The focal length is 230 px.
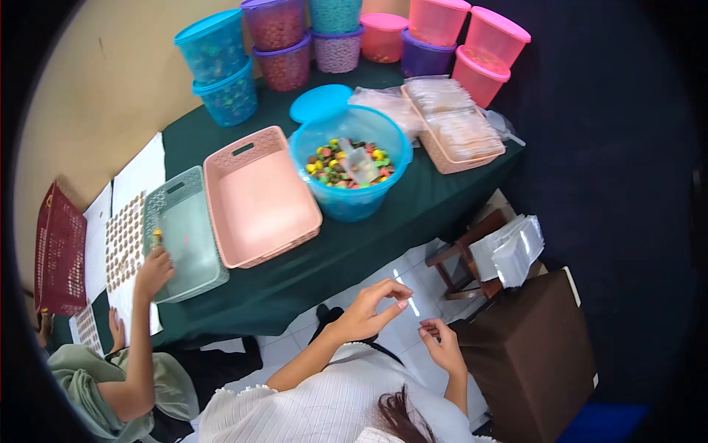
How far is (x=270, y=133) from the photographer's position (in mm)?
547

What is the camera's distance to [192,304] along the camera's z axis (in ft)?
1.334

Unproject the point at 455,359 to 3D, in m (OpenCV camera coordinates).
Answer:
(0.166, 0.251, 0.306)

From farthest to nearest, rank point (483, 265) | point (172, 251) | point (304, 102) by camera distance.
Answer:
point (483, 265)
point (304, 102)
point (172, 251)

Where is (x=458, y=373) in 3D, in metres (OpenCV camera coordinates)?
(0.170, 0.272, 0.291)

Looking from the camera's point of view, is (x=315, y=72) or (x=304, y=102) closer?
(x=304, y=102)

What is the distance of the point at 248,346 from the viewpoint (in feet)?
3.345

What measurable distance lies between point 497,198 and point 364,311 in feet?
3.152

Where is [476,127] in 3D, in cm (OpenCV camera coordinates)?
(33.2, -24.6, 54.6)

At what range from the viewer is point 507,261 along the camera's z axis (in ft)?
2.093

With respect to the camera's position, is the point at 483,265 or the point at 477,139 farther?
the point at 483,265

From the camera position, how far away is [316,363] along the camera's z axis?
10.86 inches

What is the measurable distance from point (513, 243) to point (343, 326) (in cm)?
69.2

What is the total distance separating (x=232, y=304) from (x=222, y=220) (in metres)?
0.207

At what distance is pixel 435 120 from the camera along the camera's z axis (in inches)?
21.96

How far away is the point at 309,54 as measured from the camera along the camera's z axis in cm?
62.8

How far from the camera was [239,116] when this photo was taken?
61.4 centimetres

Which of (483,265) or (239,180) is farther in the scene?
(483,265)

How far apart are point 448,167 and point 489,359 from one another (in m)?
0.764

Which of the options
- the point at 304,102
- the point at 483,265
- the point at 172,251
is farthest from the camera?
the point at 483,265

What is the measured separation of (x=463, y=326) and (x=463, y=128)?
85.7 cm

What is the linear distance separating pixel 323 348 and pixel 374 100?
1.960ft

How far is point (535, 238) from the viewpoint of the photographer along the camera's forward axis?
694 mm
